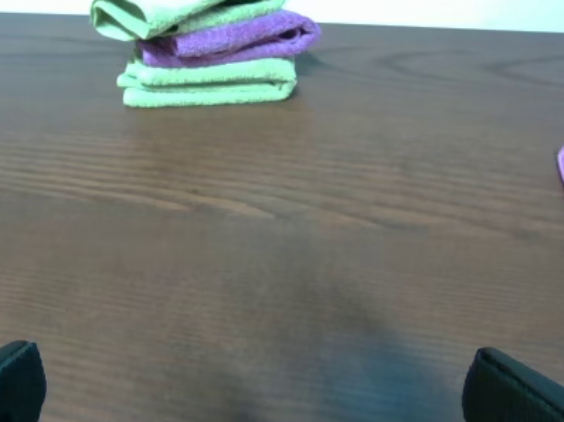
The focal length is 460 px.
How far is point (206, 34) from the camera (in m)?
0.395
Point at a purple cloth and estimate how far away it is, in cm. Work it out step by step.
Position in the image: (282, 33)
Opposite edges: (144, 61), (317, 26)
Size in pixels = sqrt((317 - 144)^2 + (61 - 26)^2) = 177 px
True size ≈ 16.1 cm
Distance from the camera = focal length * true size / size in pixels = 460 * 16.1 / 177 = 41.8 cm
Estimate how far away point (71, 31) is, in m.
0.566
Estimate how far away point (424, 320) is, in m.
0.258
